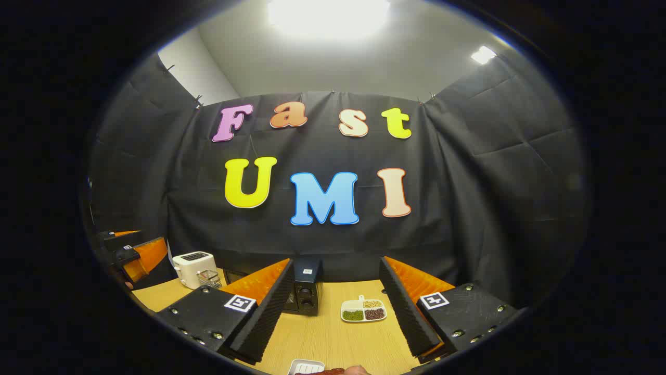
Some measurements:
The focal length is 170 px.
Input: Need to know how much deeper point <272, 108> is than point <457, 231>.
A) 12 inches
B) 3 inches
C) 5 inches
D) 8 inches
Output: D)
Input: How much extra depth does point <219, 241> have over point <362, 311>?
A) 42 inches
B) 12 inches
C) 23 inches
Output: B)
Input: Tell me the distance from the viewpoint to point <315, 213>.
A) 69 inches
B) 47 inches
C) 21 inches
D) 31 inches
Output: D)
